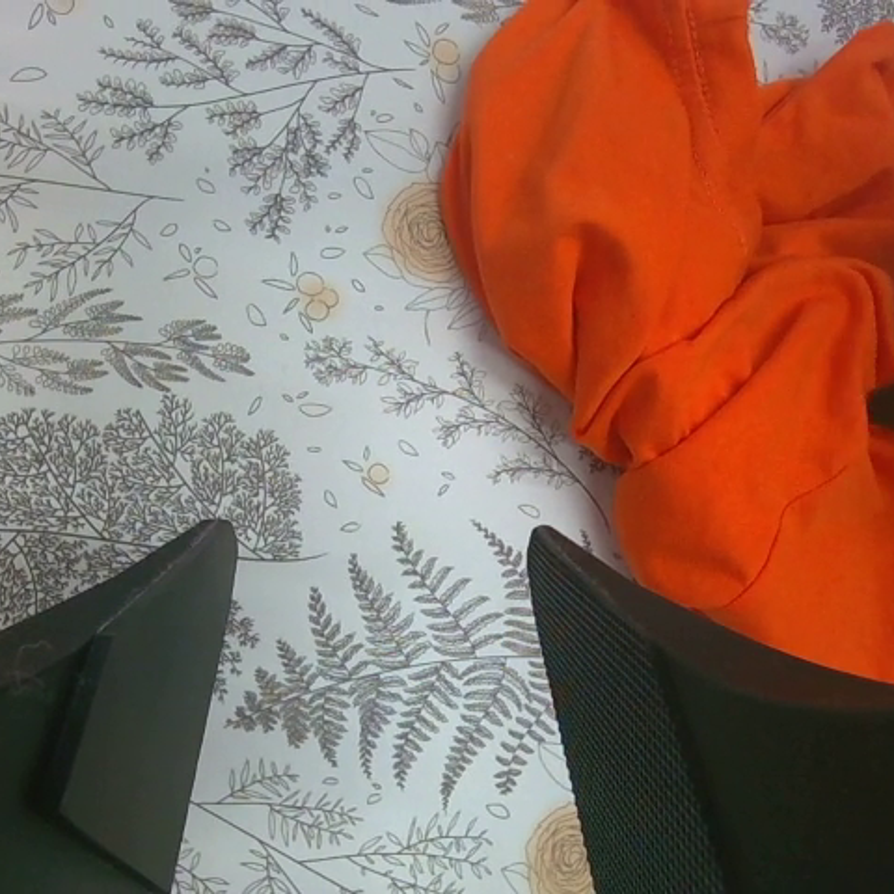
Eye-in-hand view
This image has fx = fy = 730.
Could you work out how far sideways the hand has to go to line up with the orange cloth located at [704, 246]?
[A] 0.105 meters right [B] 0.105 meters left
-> [A] 0.105 meters right
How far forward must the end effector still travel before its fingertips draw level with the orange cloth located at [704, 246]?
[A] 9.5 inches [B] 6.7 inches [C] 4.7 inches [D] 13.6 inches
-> [C] 4.7 inches
